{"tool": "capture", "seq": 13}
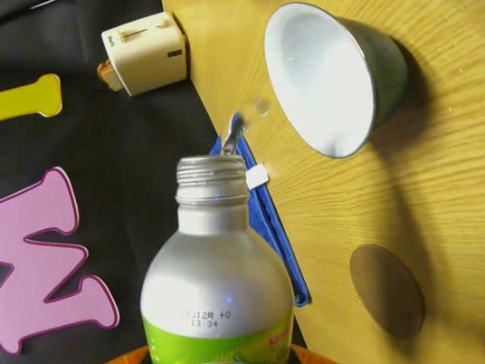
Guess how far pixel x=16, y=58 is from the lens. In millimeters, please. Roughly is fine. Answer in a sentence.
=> I'd estimate 504 mm.
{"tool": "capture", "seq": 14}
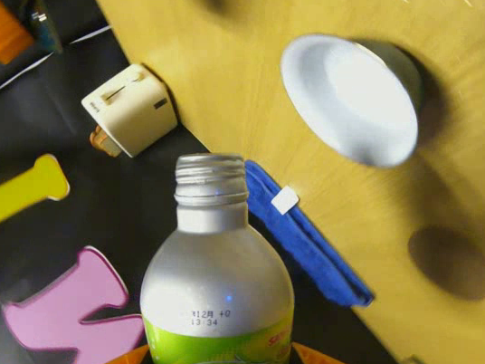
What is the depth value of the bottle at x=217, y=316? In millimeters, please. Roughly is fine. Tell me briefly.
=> 83 mm.
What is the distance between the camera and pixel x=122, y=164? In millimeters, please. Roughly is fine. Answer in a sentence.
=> It's 555 mm away.
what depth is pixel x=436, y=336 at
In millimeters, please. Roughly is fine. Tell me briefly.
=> About 259 mm.
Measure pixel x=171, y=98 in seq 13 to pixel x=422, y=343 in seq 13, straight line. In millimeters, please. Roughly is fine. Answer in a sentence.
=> It's about 596 mm.
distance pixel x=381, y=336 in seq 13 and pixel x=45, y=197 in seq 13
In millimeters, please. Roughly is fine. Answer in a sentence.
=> The distance is about 552 mm.
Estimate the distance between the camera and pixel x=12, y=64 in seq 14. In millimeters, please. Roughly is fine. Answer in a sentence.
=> The depth is 482 mm.
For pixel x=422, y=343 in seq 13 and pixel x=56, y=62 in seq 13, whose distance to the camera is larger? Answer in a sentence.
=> Pixel x=56, y=62 in seq 13 is more distant.
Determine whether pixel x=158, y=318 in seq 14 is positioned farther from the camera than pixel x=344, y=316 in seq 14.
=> no
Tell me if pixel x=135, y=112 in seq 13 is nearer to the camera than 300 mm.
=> no
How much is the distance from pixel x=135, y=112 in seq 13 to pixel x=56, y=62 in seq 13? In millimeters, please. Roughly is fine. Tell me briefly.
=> Looks like 285 mm.
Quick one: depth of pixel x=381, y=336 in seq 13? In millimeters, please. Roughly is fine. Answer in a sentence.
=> I'd say 207 mm.
